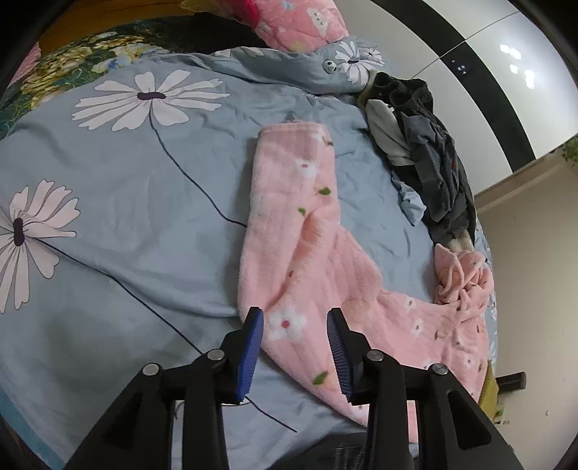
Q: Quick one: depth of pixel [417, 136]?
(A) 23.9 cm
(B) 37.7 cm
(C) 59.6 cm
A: B
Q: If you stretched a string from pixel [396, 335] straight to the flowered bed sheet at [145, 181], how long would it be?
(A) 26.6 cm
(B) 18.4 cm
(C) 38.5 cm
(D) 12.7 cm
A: C
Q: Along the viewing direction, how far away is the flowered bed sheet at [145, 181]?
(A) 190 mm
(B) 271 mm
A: A
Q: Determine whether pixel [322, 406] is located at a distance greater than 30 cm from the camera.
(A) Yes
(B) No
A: B
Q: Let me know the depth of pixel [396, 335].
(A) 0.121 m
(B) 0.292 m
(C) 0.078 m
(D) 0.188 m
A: B
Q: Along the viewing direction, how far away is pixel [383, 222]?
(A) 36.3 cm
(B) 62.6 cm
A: A
